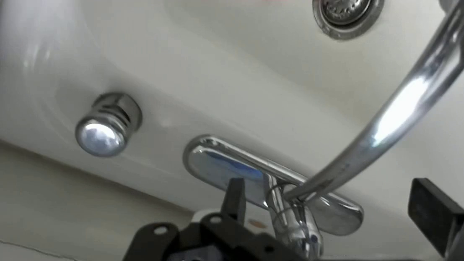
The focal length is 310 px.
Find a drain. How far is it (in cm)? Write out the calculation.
Location: (345, 17)
Opposite edges: (315, 19), (376, 19)
Apparent size = 376 - 315 = 61 px
True size ~ 10.0 cm
Distance = focal length * true size / apparent size = 310 * 10.0 / 61 = 50.8 cm
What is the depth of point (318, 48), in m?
0.491
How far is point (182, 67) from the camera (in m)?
0.320
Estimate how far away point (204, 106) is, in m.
0.320
